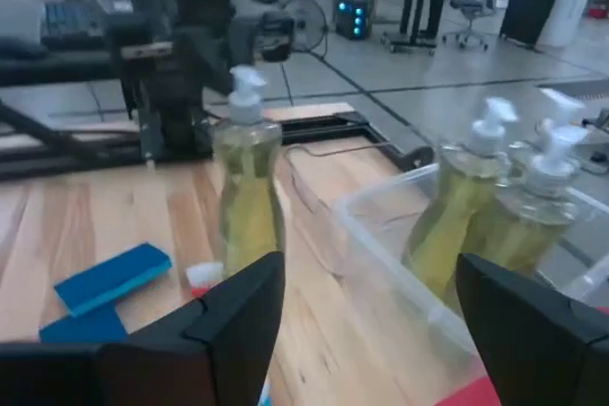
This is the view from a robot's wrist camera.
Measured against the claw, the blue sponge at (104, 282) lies left.
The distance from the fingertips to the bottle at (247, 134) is 24 centimeters.
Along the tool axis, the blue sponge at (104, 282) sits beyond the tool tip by 24 centimeters.
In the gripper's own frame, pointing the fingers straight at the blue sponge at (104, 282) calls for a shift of 26 centimeters to the left and 16 centimeters down.
